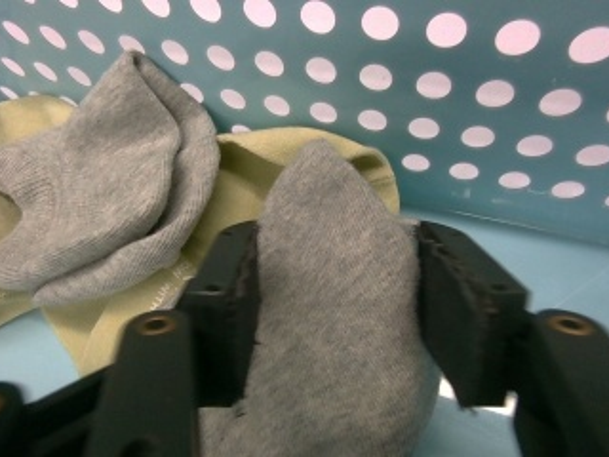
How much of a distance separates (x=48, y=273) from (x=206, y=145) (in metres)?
0.058

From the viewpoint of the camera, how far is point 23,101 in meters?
0.163

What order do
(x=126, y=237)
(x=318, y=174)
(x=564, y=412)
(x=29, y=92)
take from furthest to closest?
1. (x=29, y=92)
2. (x=126, y=237)
3. (x=318, y=174)
4. (x=564, y=412)

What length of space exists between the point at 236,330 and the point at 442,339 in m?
0.038

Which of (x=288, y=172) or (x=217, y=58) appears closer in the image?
(x=288, y=172)

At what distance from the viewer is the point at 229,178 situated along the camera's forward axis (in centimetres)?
13.9

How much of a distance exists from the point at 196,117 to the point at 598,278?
0.452 ft

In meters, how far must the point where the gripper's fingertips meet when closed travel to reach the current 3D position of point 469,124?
0.051

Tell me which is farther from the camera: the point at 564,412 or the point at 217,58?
the point at 217,58

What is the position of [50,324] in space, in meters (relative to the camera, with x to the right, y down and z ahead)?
(-0.086, 0.033, 0.139)

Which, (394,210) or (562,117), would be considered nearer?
(562,117)

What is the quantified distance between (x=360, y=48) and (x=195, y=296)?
0.073m

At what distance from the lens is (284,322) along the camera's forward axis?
0.084 meters

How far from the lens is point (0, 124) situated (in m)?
0.162

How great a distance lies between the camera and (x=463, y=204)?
0.140 metres

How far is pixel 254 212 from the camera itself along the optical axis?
139mm

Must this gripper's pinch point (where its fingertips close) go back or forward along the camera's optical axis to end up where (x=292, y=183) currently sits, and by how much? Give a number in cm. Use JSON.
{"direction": "back", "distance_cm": 2.1}

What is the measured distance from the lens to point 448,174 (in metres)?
0.131

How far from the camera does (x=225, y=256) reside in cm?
8.1

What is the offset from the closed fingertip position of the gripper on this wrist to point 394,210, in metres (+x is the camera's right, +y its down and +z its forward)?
(0.020, -0.012, 0.020)

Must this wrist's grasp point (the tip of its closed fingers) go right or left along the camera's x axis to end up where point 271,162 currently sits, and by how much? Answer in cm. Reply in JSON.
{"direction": "left", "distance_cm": 1.8}

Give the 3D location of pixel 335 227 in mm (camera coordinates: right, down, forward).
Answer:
(7, 0, 86)

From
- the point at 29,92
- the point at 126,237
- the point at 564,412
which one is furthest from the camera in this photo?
the point at 29,92

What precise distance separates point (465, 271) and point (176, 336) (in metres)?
0.049

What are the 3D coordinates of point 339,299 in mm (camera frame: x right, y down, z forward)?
(7, 14, 82)

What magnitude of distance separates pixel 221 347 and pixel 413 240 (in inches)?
1.73

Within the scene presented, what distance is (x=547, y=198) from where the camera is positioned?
0.417 feet
